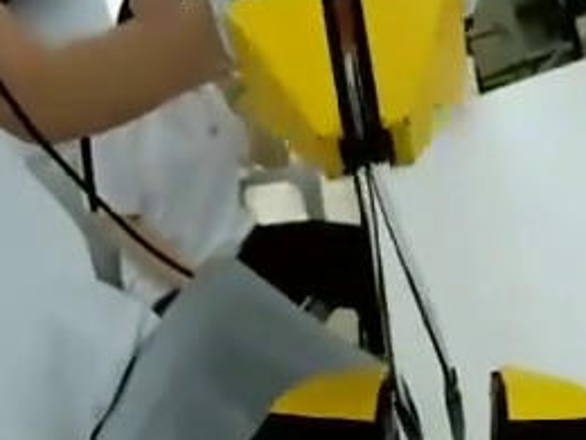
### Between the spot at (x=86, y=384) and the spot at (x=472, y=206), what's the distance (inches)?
Close to 16.3 inches.

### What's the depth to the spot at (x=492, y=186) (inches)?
The depth is 19.7 inches.

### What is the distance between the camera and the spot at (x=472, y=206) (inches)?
The spot at (x=472, y=206) sits about 19.3 inches away.

